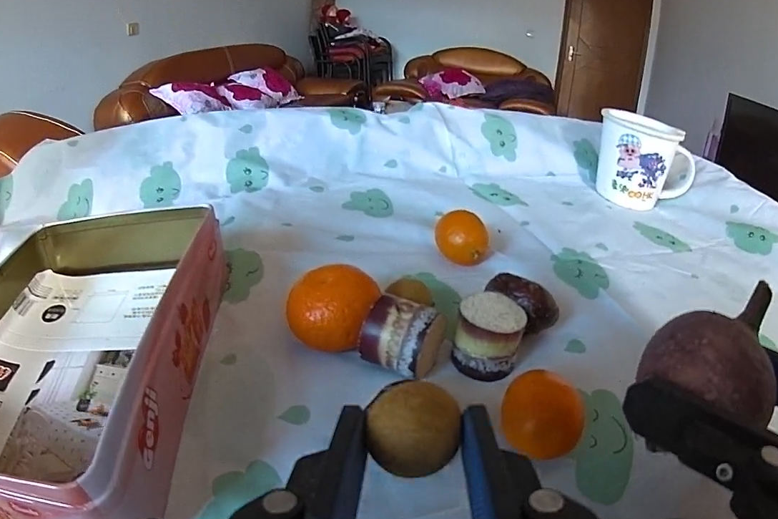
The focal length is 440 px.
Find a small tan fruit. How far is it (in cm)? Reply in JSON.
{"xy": [412, 418], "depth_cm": 10.7}
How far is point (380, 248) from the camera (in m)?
0.304
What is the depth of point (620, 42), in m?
3.424
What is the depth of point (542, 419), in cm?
15.6
